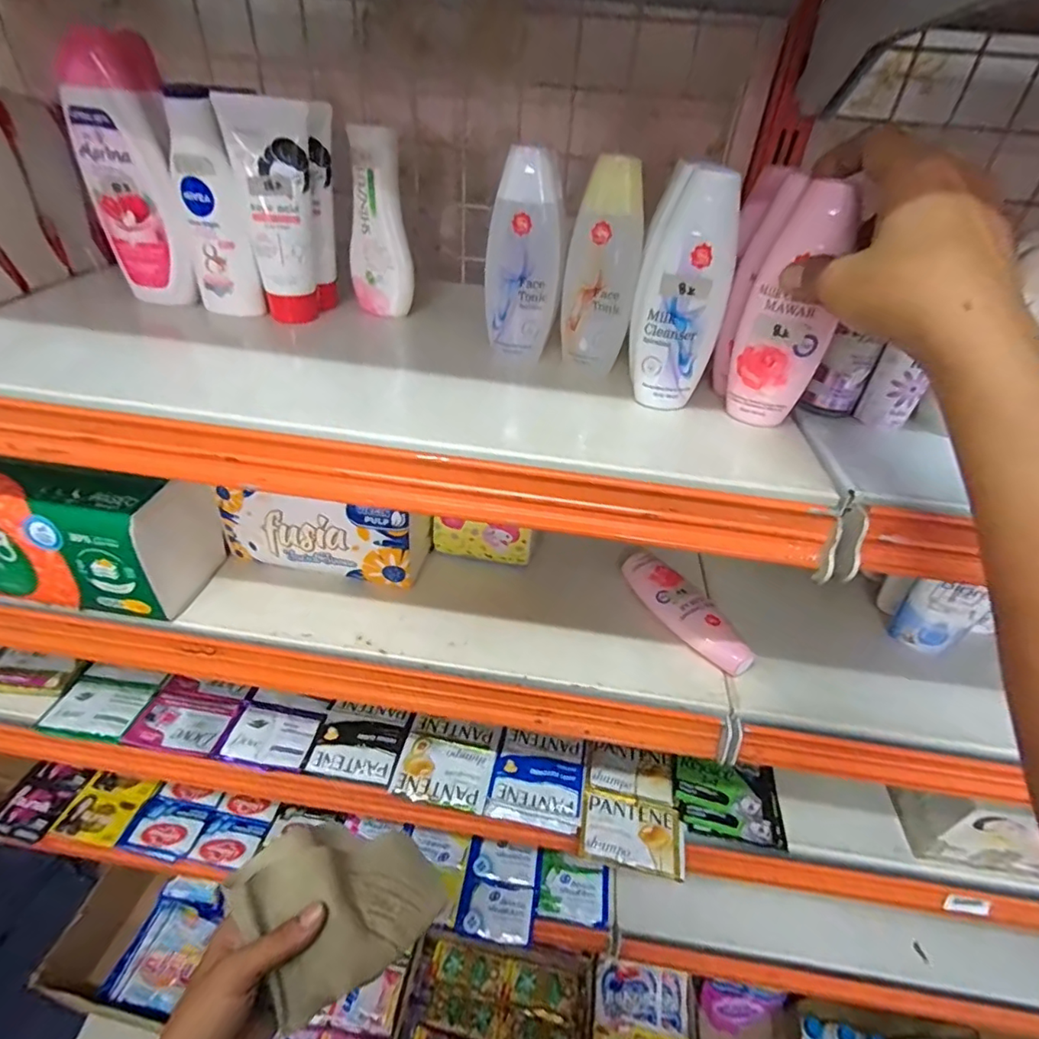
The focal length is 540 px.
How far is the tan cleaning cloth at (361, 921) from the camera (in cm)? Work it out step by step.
Edges: (256, 1005), (443, 879)
Real size ≈ 15.7 cm
Size in pixels = √((443 − 256)² + (1005 − 879)²) = 225 px
Depth = focal length × real size ÷ size in pixels = 540 × 15.7 ÷ 225 = 37.7 cm
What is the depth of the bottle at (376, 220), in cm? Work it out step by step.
Edges: (369, 125), (386, 317)
Real size ≈ 15.9 cm
Size in pixels = √((386 − 369)² + (317 − 125)²) = 193 px
Depth = focal length × real size ÷ size in pixels = 540 × 15.9 ÷ 193 = 44.5 cm
